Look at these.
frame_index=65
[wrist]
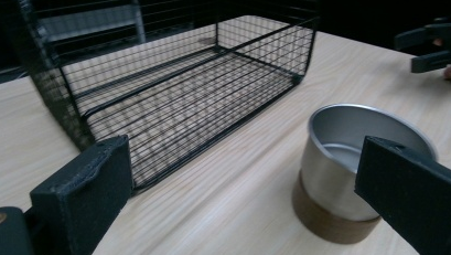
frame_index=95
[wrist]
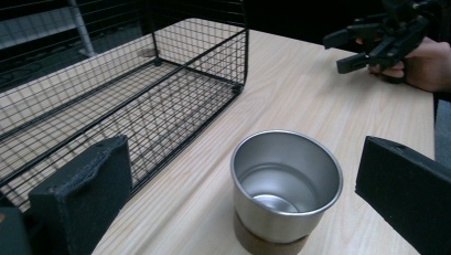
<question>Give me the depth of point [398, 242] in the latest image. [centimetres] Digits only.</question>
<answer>21.5</answer>
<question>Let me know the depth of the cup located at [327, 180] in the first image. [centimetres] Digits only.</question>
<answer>15.6</answer>
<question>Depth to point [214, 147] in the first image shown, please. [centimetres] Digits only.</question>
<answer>27.4</answer>
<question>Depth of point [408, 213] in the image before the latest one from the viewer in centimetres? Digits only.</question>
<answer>7.2</answer>
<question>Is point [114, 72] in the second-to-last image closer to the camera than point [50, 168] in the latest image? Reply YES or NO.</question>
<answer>NO</answer>
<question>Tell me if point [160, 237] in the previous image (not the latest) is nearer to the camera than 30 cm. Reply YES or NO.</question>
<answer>YES</answer>
